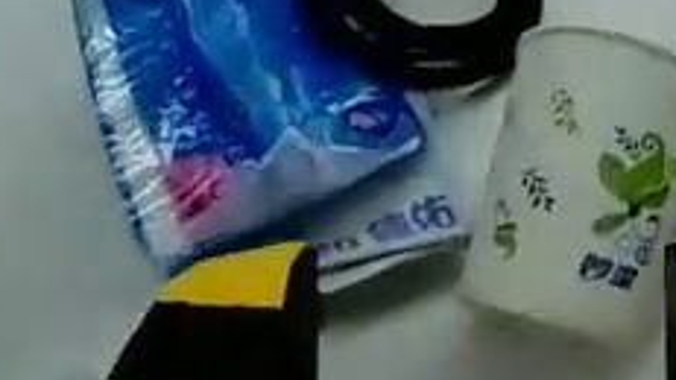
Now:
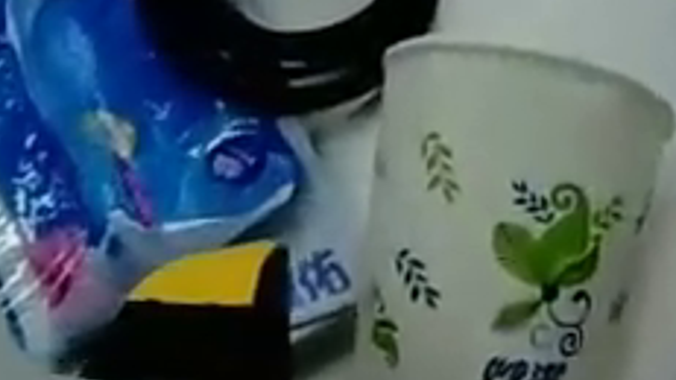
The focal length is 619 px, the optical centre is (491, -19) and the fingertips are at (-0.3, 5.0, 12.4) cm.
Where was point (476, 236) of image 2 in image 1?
[587, 161]
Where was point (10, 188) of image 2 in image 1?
[154, 116]
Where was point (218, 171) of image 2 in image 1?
[354, 123]
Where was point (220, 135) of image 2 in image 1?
[356, 98]
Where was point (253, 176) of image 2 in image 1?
[385, 130]
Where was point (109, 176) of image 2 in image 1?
[266, 111]
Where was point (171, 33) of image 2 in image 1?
[320, 12]
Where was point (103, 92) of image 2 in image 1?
[257, 50]
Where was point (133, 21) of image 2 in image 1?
out of view
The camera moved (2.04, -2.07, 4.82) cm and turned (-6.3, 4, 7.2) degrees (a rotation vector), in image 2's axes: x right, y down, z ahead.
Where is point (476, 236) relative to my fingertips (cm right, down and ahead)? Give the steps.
Match in image 1: (587, 161)
Lens distortion: large, but it has little effect on this depth
With the camera's turn undone = (587, 161) rotated by (6.3, -4, -7.2) degrees = (558, 78)
Shift in y = 78 - 236 = -158 px
Pixels from centre = 78 - (-19) = 97 px
Depth = (focal length × move down - pixels from centre × move ahead) / shift = (619 × (-2.07) - 97 × 4.82) / (-158) = (-1281.33 - 467.54) / (-158) = -1748.87 / (-158) = 11.1 cm
Right of the camera ≈ -0.3 cm
Down from the camera ≈ 4.9 cm
Offset = (right, down, depth) - fingertips = (-0.3, 4.9, 11.1) - (-0.3, 5.0, 12.4) = (0.0, -0.1, -1.3) cm
Would the fingertips close on that exact spot? yes
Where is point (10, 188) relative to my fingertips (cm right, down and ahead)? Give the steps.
Match in image 1: (154, 116)
Lens distortion: too large to triangulate
Estimated depth ≈ 13.6 cm
Right of the camera ≈ -14.4 cm
Down from the camera ≈ 6.2 cm
Offset = (right, down, depth) - fingertips = (-14.4, 6.2, 13.6) - (-0.3, 5.0, 12.4) = (-14.1, 1.2, 1.2) cm
Would the fingertips close on that exact spot? no
